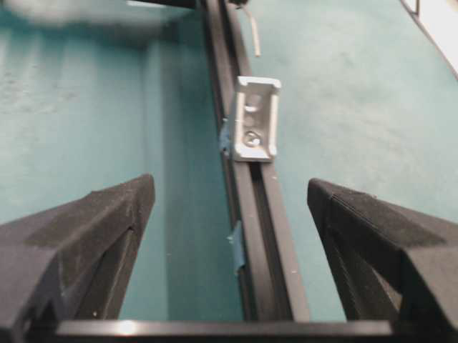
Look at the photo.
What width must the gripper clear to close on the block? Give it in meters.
Around 0.020 m across.

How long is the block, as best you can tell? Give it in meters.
0.038 m or so.

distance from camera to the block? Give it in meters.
0.218 m from the camera.

